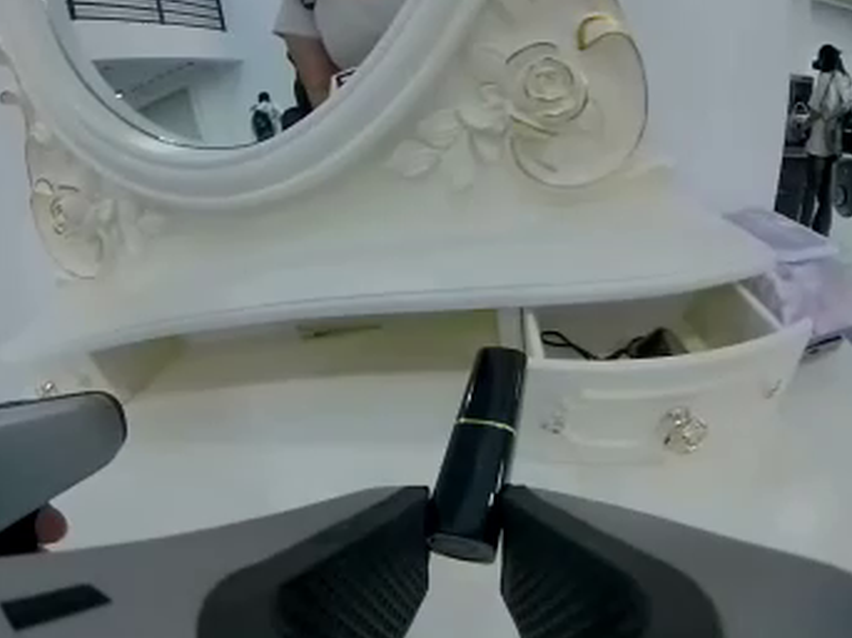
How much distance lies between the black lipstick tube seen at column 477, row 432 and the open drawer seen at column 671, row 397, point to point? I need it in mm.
110 mm
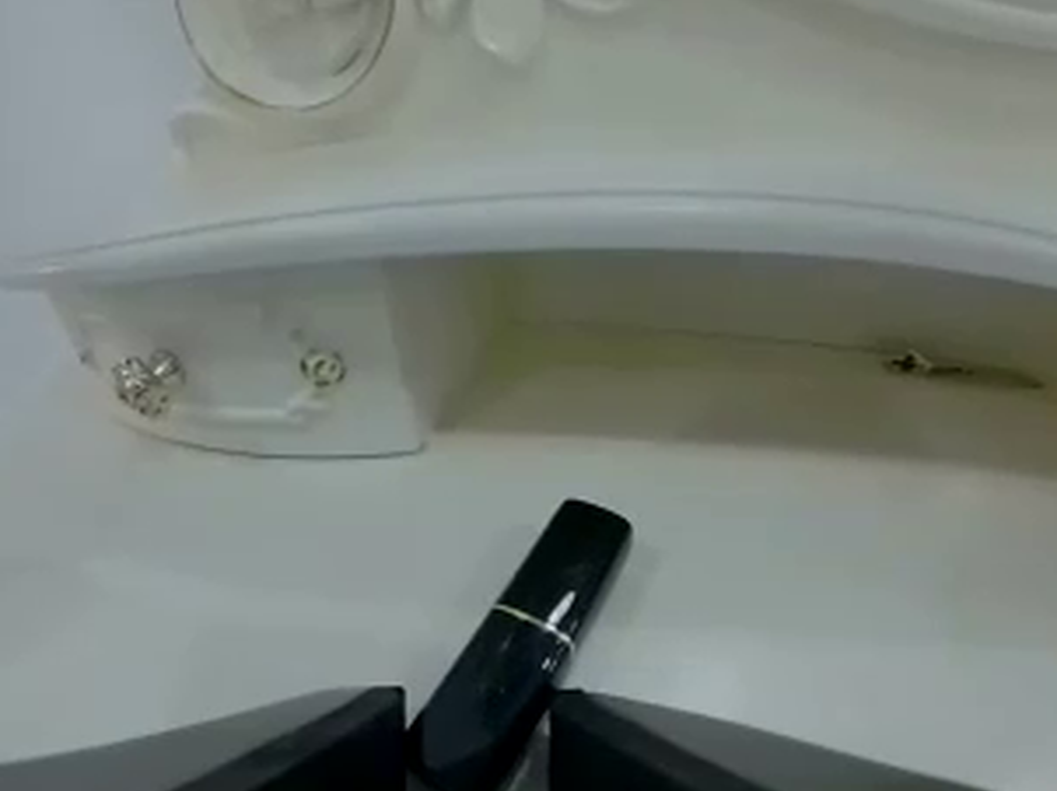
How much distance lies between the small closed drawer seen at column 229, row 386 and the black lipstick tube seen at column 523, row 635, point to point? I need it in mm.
127 mm
